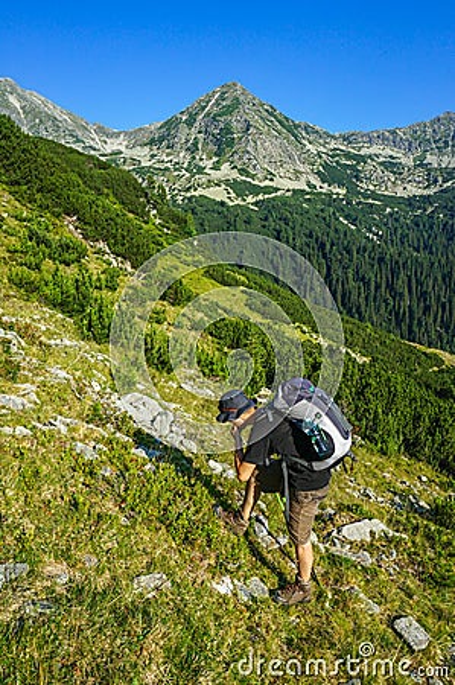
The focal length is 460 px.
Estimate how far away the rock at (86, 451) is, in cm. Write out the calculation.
Opposite edges: (74, 448), (98, 455)
Real size ≈ 32.6 cm
Size in pixels = √((98 − 74)² + (455 − 448)²) = 25 px
Depth = focal length × real size ÷ size in pixels = 460 × 32.6 ÷ 25 = 599.8 cm
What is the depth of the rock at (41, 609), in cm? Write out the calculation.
Opposite edges: (24, 609), (53, 604)
Real size ≈ 23.1 cm
Size in pixels = √((53 − 24)² + (609 − 604)²) = 29 px
Depth = focal length × real size ÷ size in pixels = 460 × 23.1 ÷ 29 = 366.4 cm
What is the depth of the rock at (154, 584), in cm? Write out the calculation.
Opposite edges: (134, 591), (167, 578)
Real size ≈ 34.4 cm
Size in pixels = √((167 − 134)² + (591 − 578)²) = 35 px
Depth = focal length × real size ÷ size in pixels = 460 × 34.4 ÷ 35 = 452.1 cm
